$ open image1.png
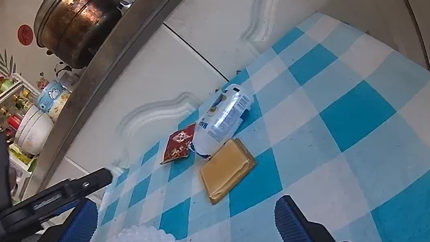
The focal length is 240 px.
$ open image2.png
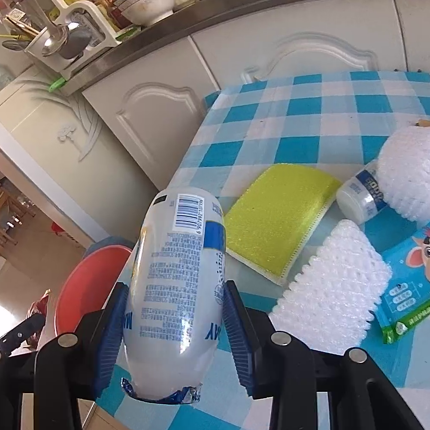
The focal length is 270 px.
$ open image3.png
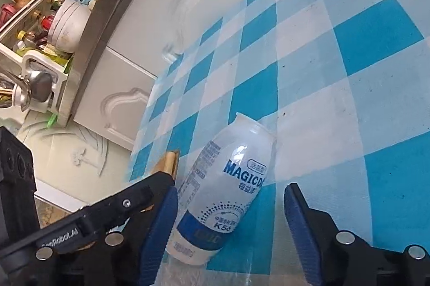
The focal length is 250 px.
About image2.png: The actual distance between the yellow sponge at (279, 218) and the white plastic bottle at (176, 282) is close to 0.164 m.
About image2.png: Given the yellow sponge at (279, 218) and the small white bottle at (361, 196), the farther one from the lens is the yellow sponge.
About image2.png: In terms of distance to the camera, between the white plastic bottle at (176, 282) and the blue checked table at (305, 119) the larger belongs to the blue checked table.
